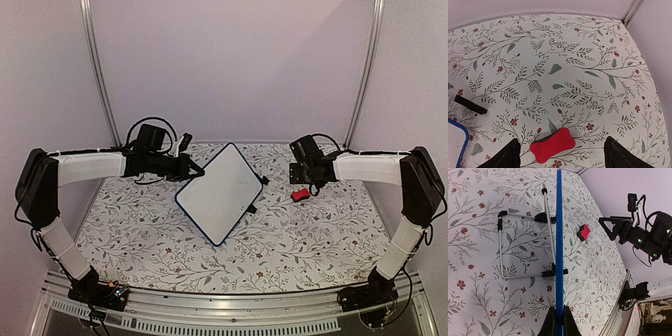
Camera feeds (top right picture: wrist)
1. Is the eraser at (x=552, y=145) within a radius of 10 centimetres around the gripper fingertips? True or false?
true
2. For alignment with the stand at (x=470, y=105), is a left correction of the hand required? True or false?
true
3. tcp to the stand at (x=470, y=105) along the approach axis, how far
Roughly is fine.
Ignoring sideways offset, the stand at (x=470, y=105) is ahead of the fingertips along the gripper's pointing direction by 3 inches.
